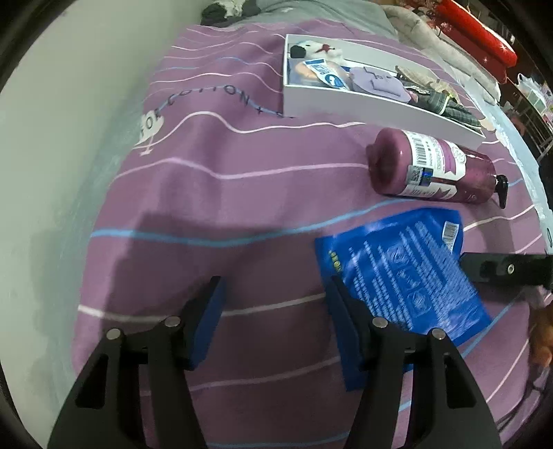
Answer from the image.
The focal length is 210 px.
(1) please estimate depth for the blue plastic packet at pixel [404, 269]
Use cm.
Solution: 10.7 cm
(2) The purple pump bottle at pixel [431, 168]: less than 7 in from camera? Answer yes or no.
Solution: Yes
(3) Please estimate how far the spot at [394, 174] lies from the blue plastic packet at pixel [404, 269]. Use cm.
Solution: 7.0 cm
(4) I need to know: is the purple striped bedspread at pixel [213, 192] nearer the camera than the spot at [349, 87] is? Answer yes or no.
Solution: Yes
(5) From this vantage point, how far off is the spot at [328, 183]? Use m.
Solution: 0.145 m
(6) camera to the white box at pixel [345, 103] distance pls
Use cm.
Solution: 16.9 cm
